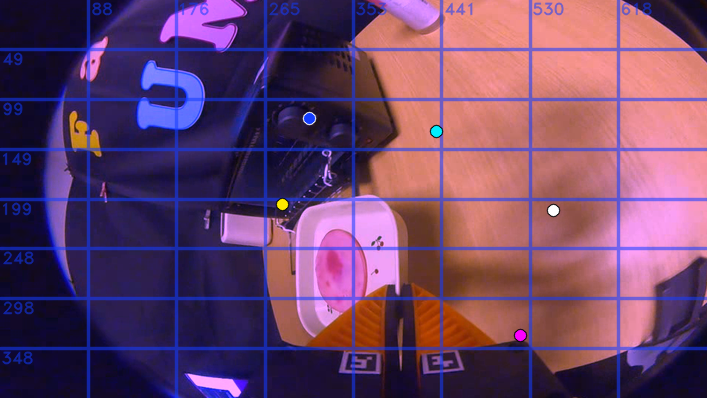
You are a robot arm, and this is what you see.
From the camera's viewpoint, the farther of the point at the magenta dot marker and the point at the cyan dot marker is the point at the cyan dot marker.
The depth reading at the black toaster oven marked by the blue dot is 9.7 inches.
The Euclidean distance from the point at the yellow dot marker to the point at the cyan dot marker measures 14.3 inches.
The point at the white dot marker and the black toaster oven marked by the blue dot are 10.3 inches apart.
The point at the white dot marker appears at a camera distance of 6.2 inches.
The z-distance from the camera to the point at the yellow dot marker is 20.2 inches.
